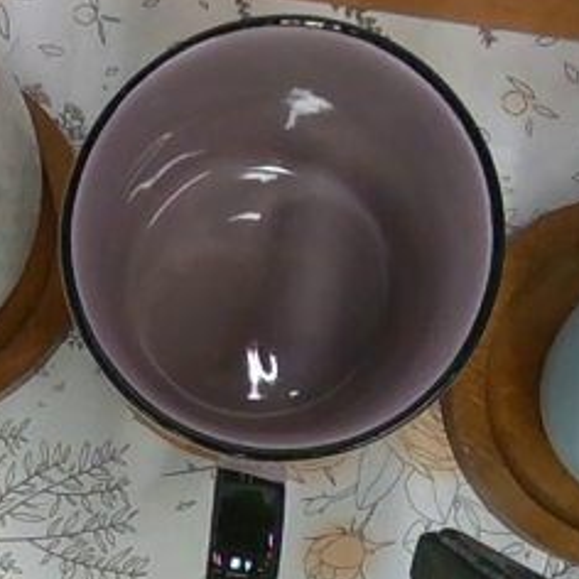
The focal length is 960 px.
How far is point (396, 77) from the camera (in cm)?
19.4
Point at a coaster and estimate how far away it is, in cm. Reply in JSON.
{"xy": [563, 253], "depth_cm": 27.2}
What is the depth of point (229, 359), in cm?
27.5
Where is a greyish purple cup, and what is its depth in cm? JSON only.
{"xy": [283, 214], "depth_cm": 27.0}
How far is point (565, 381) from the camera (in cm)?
24.3
